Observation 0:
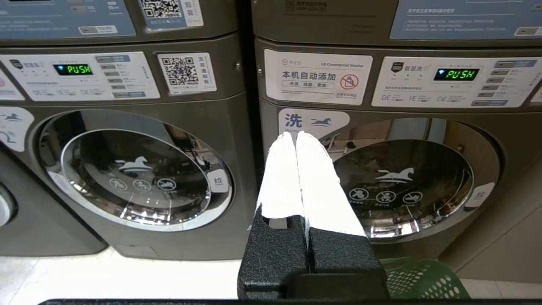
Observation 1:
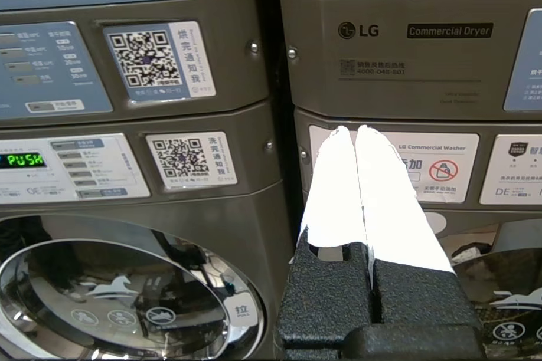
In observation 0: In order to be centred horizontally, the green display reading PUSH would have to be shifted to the right.
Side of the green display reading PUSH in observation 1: left.
